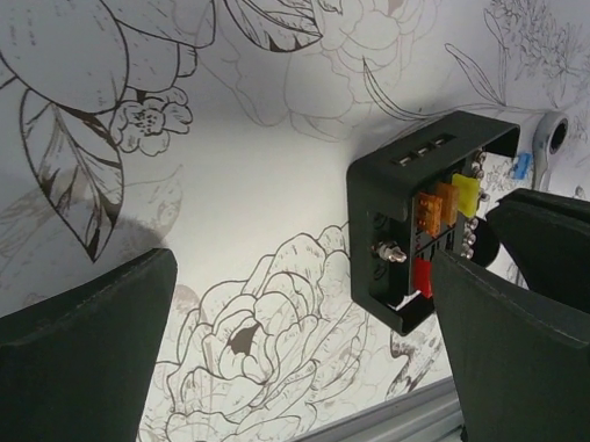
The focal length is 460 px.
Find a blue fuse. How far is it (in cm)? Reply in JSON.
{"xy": [522, 166], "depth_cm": 31.5}
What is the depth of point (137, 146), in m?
0.133
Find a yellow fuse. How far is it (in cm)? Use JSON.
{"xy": [468, 185], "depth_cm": 20.3}
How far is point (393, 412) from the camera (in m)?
0.333
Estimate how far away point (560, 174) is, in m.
0.381
